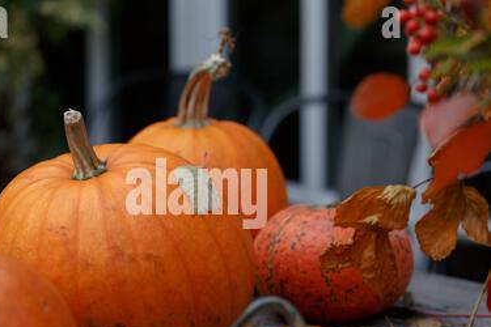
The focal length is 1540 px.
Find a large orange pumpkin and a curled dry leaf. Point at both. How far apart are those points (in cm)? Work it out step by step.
Large orange pumpkin: at (125, 253), depth ≈ 162.9 cm
Curled dry leaf: at (371, 233), depth ≈ 151.4 cm
Difference in the image plane ≈ 24.9 cm
Depth difference = 162.9 − 151.4 = 11.5 cm
Straight-line distance = √(difference in the image plane² + depth difference²) = √(24.9² + 11.5²) = 27.4 cm
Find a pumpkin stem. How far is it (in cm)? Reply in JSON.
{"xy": [246, 318], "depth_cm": 130.8}
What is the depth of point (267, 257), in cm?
185.3
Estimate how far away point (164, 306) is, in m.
1.643
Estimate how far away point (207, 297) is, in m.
1.669
